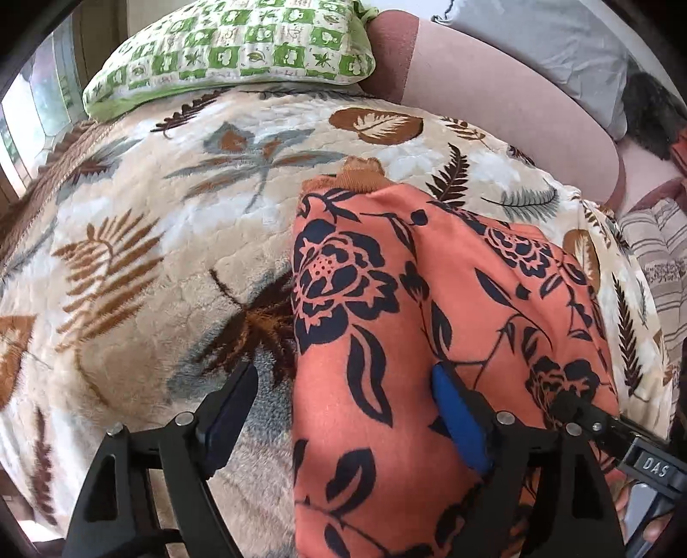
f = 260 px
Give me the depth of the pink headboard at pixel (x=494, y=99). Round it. 34 centimeters
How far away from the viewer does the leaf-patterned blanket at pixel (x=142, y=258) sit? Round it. 15 centimeters
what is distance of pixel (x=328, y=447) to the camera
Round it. 8 centimeters
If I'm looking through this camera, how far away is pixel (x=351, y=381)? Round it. 9 centimeters
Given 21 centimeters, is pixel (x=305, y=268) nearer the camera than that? yes
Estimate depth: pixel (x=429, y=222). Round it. 16 centimeters
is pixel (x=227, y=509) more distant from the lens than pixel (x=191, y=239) no
